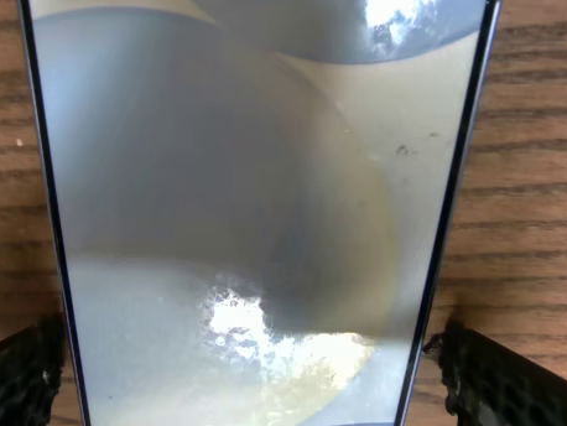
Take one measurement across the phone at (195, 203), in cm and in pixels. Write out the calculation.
Actual span ≈ 7.9 cm
Edges: (48, 203), (452, 203)
Span in the image = 452 - 48 = 404 px
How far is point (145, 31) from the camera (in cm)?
6.6
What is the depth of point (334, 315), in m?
0.086
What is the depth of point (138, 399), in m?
0.094
